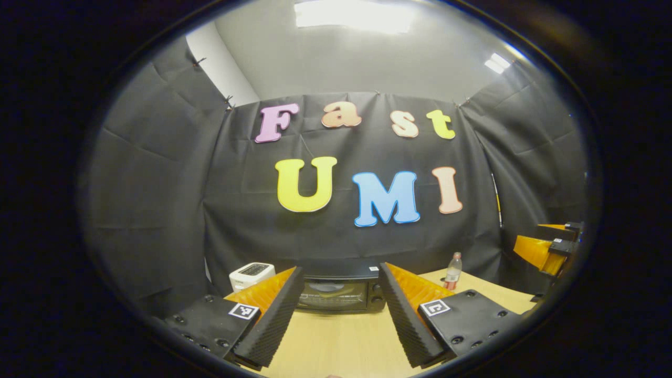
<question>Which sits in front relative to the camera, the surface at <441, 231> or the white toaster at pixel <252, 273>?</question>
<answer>The white toaster at pixel <252, 273>.</answer>
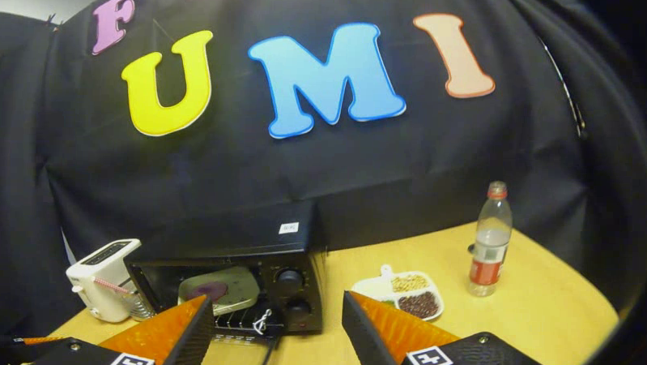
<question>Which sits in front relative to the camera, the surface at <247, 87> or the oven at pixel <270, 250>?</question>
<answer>The oven at pixel <270, 250>.</answer>
